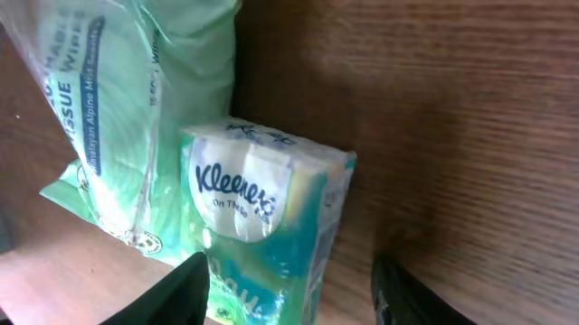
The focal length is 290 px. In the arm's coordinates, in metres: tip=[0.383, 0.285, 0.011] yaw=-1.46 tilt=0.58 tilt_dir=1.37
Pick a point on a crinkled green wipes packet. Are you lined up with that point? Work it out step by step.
Crinkled green wipes packet: at (137, 109)
Where the gripper would land: (286, 268)
Error right in the picture ≈ -0.041 m
Error up in the picture ≈ 0.051 m
Picture right, in the arm's axes = (cos(yaw), sin(yaw)) = (cos(-1.46), sin(-1.46)) = (0.111, -0.994)
Picture up, in the arm's axes = (-sin(yaw), cos(yaw)) = (0.994, 0.111)
Move = error right × picture right + error up × picture up = -0.041 × (0.111, -0.994) + 0.051 × (0.994, 0.111) = (0.046, 0.046) m
New position = tip + move = (0.383, 0.285) + (0.046, 0.046) = (0.429, 0.331) m
Length of the move = √(0.046² + 0.046²) = 0.065 m
Lined up (within 0.02 m)? 0.065 ≥ 0.02, so no
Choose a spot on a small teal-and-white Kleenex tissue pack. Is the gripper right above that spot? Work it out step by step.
Small teal-and-white Kleenex tissue pack: at (262, 227)
Where the gripper would land: (286, 268)
Error right in the picture ≈ 0.000 m
Error up in the picture ≈ 0.020 m
Picture right, in the arm's axes = (cos(yaw), sin(yaw)) = (cos(-1.46), sin(-1.46)) = (0.111, -0.994)
Picture up, in the arm's axes = (-sin(yaw), cos(yaw)) = (0.994, 0.111)
Move = error right × picture right + error up × picture up = 0.000 × (0.111, -0.994) + 0.020 × (0.994, 0.111) = (0.020, 0.002) m
New position = tip + move = (0.383, 0.285) + (0.020, 0.002) = (0.403, 0.287) m
Length of the move = √(0.020² + 0.002²) = 0.02010 m
Lined up (within 0.02 m)? 0.02010 ≥ 0.02, so no
